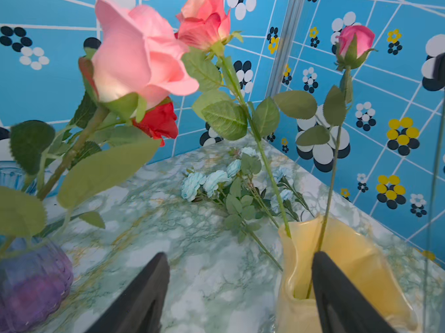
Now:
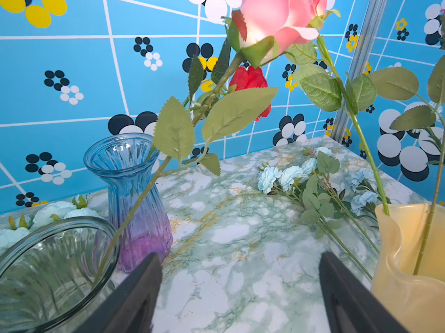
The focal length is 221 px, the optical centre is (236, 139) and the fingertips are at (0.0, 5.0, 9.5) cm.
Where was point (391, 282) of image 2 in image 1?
[287, 306]
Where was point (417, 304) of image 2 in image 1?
[305, 331]
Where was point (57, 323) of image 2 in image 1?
out of view
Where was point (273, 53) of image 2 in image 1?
[141, 111]
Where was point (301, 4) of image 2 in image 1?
[168, 58]
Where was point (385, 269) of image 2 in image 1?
[282, 293]
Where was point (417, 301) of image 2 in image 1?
[304, 328]
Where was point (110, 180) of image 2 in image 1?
out of view
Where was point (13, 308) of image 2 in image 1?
out of view
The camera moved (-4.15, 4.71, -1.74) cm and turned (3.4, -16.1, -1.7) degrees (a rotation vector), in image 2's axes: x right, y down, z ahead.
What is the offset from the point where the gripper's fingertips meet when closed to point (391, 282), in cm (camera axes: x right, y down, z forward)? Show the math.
Same point in image 1: (287, 306)
Lens distortion: small
Without the rotation = (287, 306) rotated by (-3.4, 16.1, 1.7) degrees = (358, 352)
Disparity in y = 352 - 282 = 70 px
Pixels from centre = 352 - 139 = 213 px
Depth = (focal length * move down - pixels from centre * move ahead) / disparity = (221 * 4.71 - 213 * (-1.74)) / 70 = (1040.91 - (-370.62)) / 70 = 1411.53 / 70 = 20.2 cm
Right of the camera ≈ 14.2 cm
Down from the camera ≈ 12.4 cm
From the fingertips = (right, down, depth) - fingertips = (14.2, 12.4, 20.2) - (0.0, 5.0, 9.5) = (14.2, 7.4, 10.7) cm
Would closing now pinch that exact spot? no
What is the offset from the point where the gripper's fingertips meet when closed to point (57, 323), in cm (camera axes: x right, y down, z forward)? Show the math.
Same point in image 1: out of view, so can't triangulate
Depth by eye ≈ 16.6 cm
Right of the camera ≈ -13.5 cm
Down from the camera ≈ 13.1 cm
From the fingertips = (right, down, depth) - fingertips = (-13.5, 13.1, 16.6) - (0.0, 5.0, 9.5) = (-13.5, 8.1, 7.1) cm
Would closing now pinch that exact spot? no
